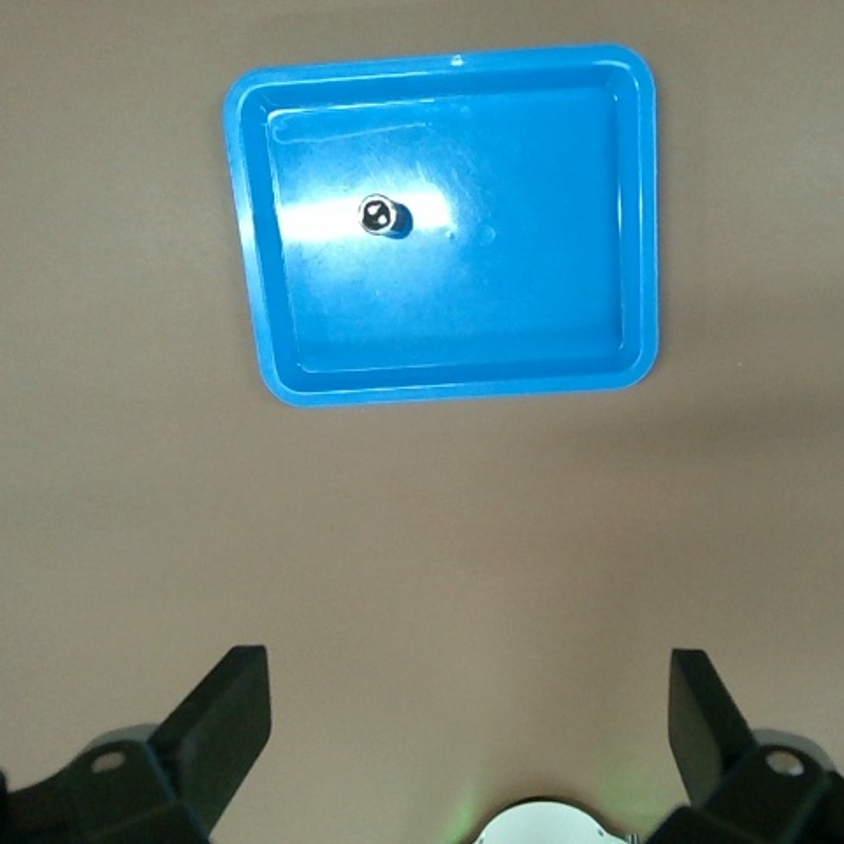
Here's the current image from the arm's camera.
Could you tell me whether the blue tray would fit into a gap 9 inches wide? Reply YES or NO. NO
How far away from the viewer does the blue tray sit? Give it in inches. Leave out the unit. 22.2
